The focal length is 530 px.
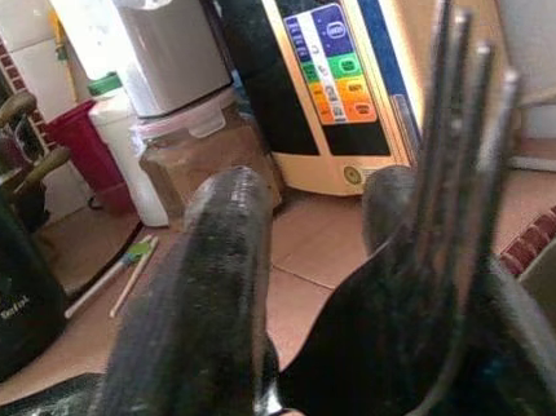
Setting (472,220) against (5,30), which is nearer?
(472,220)

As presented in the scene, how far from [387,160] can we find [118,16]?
29.3 cm

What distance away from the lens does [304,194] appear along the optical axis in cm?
59.6

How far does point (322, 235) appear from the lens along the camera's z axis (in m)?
0.497

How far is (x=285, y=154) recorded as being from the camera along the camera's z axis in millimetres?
544

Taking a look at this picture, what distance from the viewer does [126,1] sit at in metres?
0.492

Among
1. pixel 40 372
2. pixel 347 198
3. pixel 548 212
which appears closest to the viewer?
pixel 548 212

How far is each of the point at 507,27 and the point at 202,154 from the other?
31.4 centimetres

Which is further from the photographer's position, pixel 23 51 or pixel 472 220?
pixel 23 51

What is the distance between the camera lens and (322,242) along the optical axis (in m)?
0.485

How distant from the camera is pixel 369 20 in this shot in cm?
37.1

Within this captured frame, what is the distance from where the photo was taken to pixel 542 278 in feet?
1.229

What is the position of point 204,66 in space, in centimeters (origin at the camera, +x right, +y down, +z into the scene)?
(-7.6, -14.7, 53.2)

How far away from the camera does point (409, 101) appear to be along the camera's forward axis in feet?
1.263

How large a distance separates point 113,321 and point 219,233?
468 millimetres

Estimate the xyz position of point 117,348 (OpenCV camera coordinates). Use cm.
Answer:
(-2.0, 1.7, 6.6)

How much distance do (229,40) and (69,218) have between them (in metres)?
0.452
